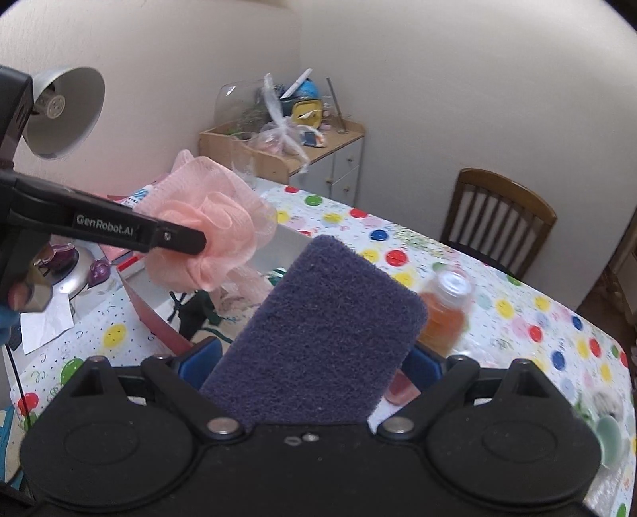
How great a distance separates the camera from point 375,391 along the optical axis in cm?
11.2

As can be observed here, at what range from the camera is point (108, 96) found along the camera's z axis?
19.81 inches

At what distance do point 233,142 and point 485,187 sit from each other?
0.943 metres

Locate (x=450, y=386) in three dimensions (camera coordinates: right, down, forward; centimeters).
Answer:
(3.8, 3.2, 7.2)

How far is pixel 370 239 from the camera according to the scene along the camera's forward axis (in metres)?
0.601

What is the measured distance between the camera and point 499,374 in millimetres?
80

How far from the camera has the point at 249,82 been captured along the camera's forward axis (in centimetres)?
80.2

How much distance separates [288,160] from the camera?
2.622 ft

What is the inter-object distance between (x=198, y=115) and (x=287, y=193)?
42.4cm

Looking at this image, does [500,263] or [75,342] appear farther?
[500,263]

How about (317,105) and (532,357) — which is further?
(317,105)

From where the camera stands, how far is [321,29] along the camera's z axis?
954mm

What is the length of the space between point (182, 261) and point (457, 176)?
1178mm

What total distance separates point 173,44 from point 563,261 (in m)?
1.676

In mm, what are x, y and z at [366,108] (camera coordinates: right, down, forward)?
(225, -689, 1106)

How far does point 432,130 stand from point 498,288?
79.7 cm

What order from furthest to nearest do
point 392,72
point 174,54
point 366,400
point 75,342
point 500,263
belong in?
point 500,263
point 392,72
point 174,54
point 75,342
point 366,400

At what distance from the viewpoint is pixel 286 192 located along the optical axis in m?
0.733

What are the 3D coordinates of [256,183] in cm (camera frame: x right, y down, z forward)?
(-14.7, -23.1, 74.6)

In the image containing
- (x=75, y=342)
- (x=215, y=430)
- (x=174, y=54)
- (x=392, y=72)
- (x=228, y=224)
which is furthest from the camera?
(x=392, y=72)

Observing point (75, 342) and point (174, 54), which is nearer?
point (75, 342)

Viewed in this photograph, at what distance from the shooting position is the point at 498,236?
3.575ft

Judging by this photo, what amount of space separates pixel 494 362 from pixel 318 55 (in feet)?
4.228
